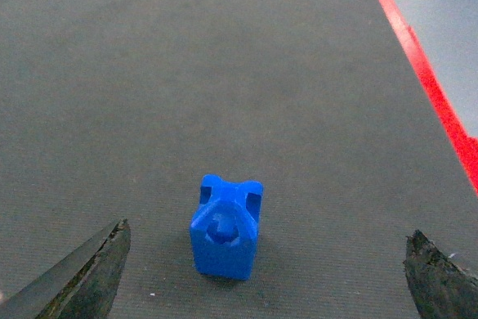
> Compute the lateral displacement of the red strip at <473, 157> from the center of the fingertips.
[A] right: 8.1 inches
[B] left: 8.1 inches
[A]
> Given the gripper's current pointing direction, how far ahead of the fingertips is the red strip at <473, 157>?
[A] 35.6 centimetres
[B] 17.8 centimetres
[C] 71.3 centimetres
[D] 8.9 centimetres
[B]
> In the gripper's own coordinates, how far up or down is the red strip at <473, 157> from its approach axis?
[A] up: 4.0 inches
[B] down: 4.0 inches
[B]
